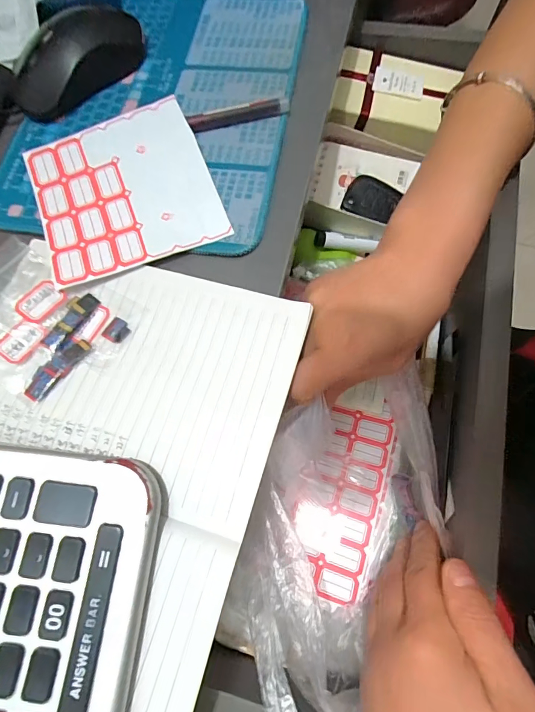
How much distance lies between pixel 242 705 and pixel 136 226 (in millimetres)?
299

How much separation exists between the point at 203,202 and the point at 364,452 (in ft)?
0.75

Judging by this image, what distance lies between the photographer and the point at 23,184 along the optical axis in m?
0.27

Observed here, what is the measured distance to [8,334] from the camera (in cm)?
22.4

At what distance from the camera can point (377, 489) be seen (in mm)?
288

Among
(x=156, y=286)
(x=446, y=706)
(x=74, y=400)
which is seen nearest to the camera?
(x=446, y=706)

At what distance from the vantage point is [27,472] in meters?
0.19

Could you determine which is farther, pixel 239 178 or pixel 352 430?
pixel 352 430

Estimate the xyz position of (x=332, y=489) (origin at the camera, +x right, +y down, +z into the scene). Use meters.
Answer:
(0.050, 0.104, 0.291)

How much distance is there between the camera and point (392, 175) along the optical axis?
0.38 m

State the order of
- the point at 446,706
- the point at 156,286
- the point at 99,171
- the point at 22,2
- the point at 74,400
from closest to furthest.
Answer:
the point at 446,706, the point at 74,400, the point at 156,286, the point at 99,171, the point at 22,2

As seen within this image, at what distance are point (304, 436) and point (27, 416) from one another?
0.20 metres

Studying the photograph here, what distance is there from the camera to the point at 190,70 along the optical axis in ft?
0.98

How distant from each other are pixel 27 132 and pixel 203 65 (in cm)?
15.0

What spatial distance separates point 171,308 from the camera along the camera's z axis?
9.09 inches

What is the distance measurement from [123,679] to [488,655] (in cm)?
16.1

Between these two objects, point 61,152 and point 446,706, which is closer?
point 446,706

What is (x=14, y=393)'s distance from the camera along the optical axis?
21.6cm

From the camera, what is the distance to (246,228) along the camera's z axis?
0.814ft

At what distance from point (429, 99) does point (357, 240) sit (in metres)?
0.17

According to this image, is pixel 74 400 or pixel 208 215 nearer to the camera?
pixel 74 400

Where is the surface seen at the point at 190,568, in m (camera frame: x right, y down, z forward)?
(-0.038, 0.104, 0.183)

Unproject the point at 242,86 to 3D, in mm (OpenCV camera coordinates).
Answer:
(-20, -209, 288)
